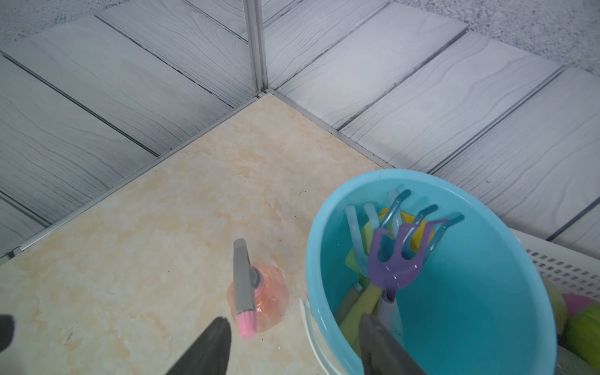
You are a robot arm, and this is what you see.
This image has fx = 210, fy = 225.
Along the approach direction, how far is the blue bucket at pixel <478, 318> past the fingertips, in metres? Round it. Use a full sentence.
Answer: For the fingertips to be even with the blue bucket at pixel <478, 318>, the arm must advance 0.09 metres.
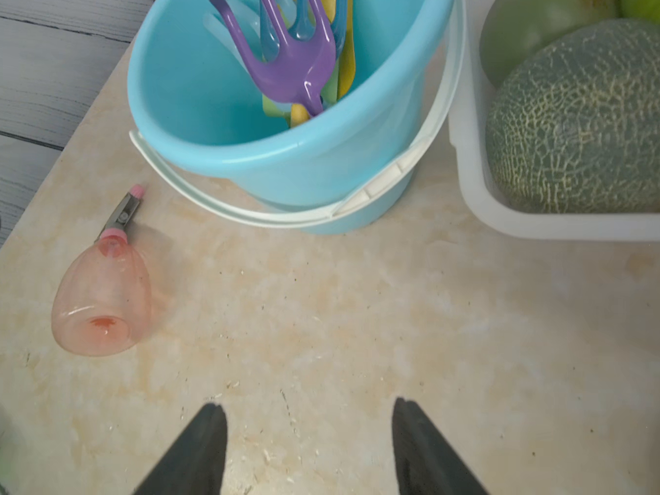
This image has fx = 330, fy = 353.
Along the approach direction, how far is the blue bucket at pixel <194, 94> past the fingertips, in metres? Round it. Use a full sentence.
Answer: For the fingertips to be even with the blue bucket at pixel <194, 94>, the arm must advance 0.22 metres.
